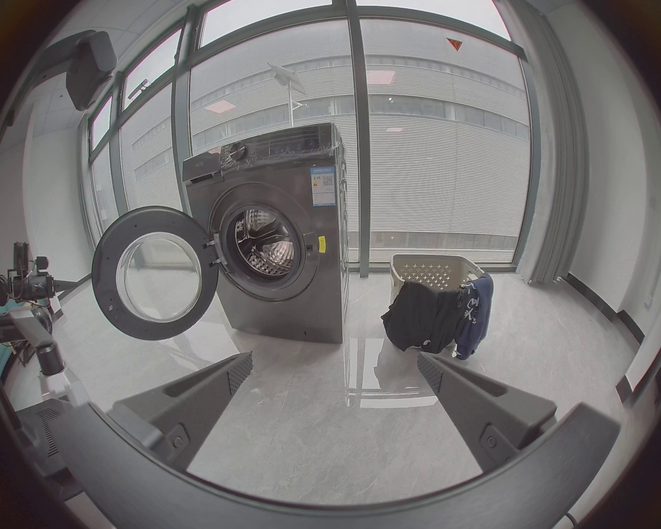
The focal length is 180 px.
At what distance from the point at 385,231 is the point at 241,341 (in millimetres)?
1177

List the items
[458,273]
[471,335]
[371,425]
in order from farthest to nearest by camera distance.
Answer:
[458,273] → [471,335] → [371,425]

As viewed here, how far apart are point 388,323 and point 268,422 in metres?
0.555

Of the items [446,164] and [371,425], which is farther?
[446,164]

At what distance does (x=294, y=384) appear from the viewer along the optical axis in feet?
1.965

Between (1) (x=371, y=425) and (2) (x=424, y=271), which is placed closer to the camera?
(1) (x=371, y=425)

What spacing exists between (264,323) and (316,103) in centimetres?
137.2

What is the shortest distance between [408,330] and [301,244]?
1.560ft

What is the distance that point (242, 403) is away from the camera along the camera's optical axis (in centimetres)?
51.2

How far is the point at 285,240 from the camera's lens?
2.911 ft

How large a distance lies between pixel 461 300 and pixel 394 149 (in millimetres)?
1025

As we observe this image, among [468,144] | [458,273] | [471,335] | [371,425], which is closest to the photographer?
[371,425]

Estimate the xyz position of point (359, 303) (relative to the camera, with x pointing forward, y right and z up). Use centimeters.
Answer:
(103.5, 16.8, -23.3)

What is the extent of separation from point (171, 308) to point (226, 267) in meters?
0.270

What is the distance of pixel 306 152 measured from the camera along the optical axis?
436 millimetres

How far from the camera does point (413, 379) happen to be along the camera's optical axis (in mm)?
576

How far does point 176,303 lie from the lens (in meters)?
0.508

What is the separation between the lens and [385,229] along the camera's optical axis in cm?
129.6

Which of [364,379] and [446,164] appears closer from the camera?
[364,379]

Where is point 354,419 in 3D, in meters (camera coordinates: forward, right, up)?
(0.466, 0.077, -0.508)

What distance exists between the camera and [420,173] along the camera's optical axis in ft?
3.531

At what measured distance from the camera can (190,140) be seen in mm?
1117

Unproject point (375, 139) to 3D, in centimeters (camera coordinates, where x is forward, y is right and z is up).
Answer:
(101.9, 29.4, 82.9)
